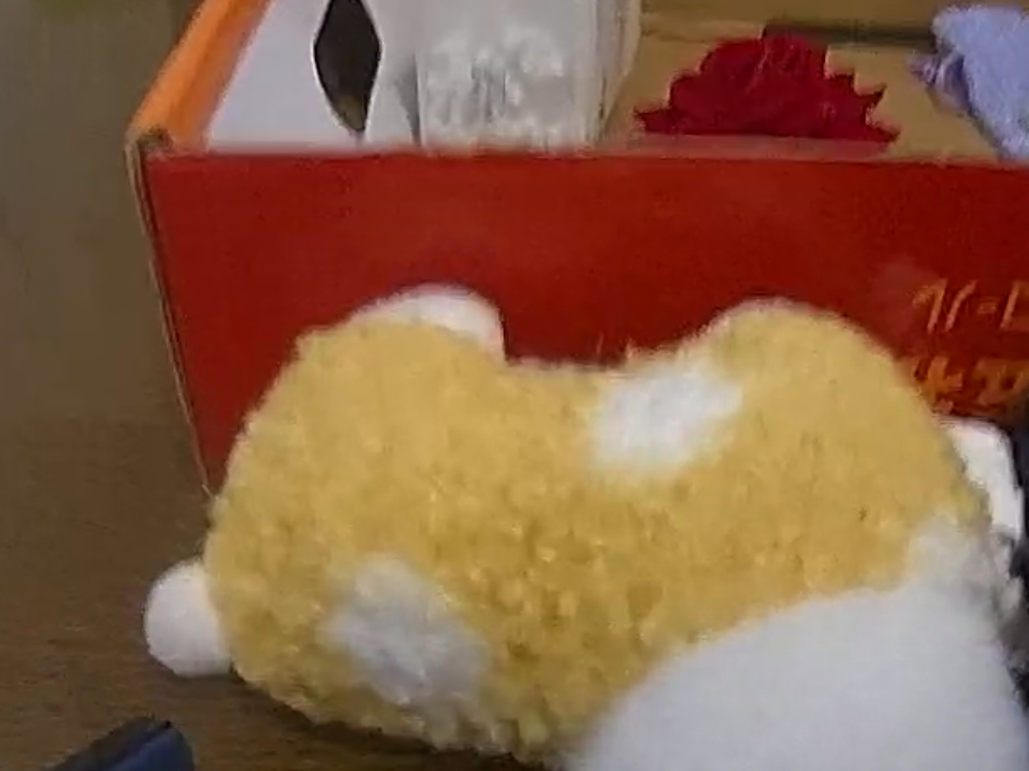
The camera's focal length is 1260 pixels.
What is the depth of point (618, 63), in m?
0.320
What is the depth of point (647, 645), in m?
0.132
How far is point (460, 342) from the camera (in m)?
0.160
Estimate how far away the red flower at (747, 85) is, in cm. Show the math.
Physical size ≈ 5.2 cm
Edge pixels: (669, 82), (881, 92)
Size in pixels = √((881 − 669)² + (92 − 82)²) = 212 px
Depth = focal length × physical size / size in pixels = 1260 × 5.2 / 212 = 30.9 cm
